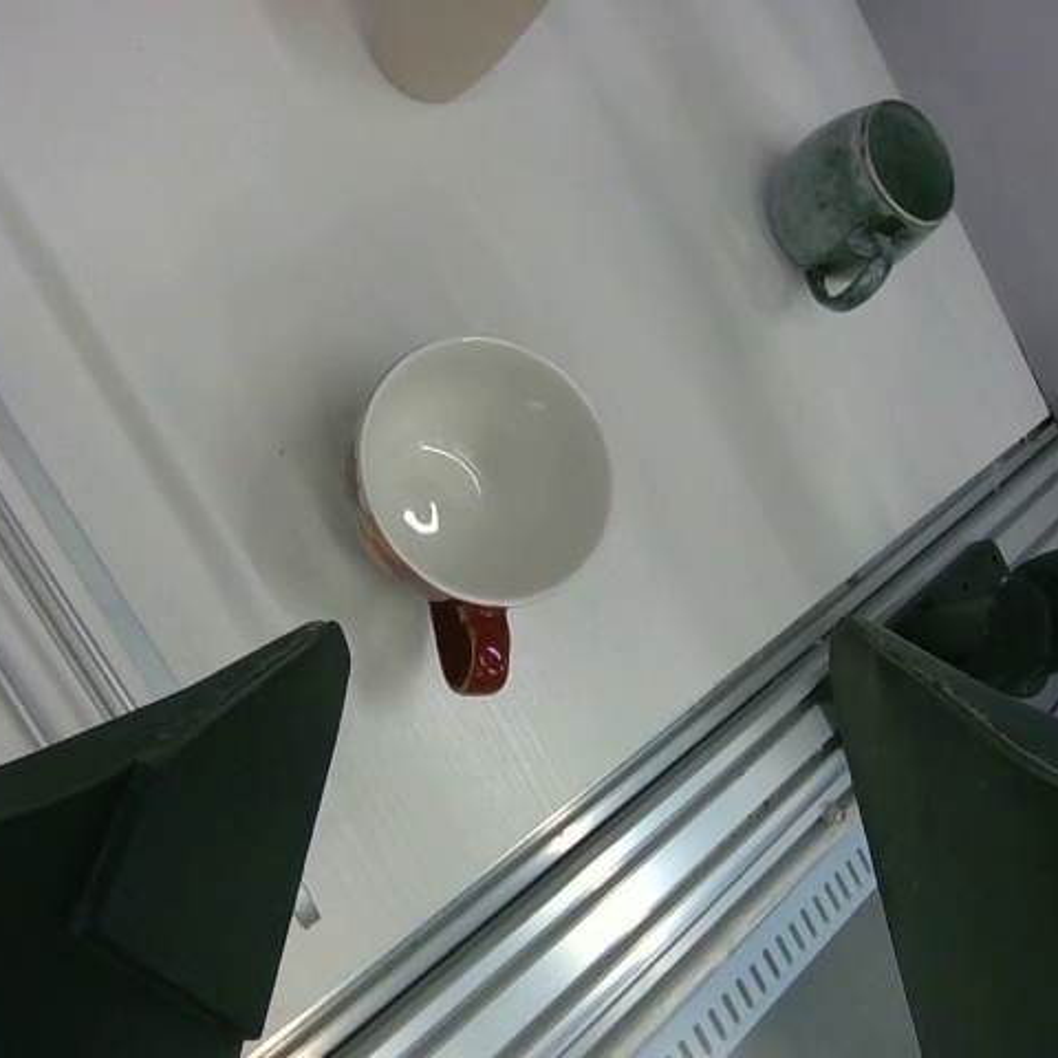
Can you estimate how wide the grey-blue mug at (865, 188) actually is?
about 11.2 centimeters
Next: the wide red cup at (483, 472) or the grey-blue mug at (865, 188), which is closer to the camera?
the wide red cup
